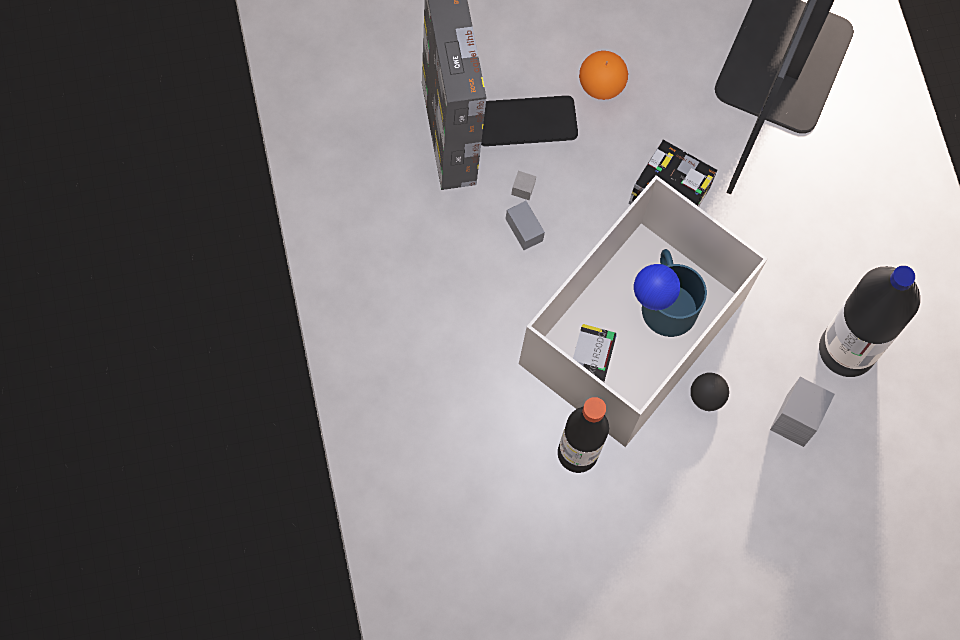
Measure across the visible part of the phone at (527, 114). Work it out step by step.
True span ≈ 7.2 cm
Endpoints: (526, 98), (529, 142)
Span in the image = sqrt((529 - 526)^2 + (142 - 98)^2) = 44 px
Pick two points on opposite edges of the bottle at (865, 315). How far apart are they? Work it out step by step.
True span ≈ 8.6 cm
Endpoints: (845, 301), (896, 337)
Span in the image = sqrt((896 - 845)^2 + (337 - 301)^2) = 62 px
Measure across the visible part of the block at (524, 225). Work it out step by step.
True span ≈ 6.6 cm
Endpoints: (514, 206), (535, 244)
Span in the image = sqrt((535 - 514)^2 + (244 - 206)^2) = 43 px
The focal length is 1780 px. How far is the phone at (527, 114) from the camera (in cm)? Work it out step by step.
Depth = focal length * true span / span in the image = 1780 * 7.2 / 44 = 291.3 cm
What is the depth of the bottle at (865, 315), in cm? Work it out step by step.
Depth = focal length * true span / span in the image = 1780 * 8.6 / 62 = 246.9 cm
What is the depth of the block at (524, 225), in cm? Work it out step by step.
Depth = focal length * true span / span in the image = 1780 * 6.6 / 43 = 273.2 cm
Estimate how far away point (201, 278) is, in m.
3.346
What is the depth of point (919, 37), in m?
3.588
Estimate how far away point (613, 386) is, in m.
2.627
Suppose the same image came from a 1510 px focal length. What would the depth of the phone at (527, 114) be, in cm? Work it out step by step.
Depth = focal length * true span / span in the image = 1510 * 7.2 / 44 = 247.1 cm
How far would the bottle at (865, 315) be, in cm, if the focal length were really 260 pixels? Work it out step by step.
Depth = focal length * true span / span in the image = 260 * 8.6 / 62 = 36.1 cm
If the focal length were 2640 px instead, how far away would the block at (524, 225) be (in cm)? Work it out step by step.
Depth = focal length * true span / span in the image = 2640 * 6.6 / 43 = 405.2 cm
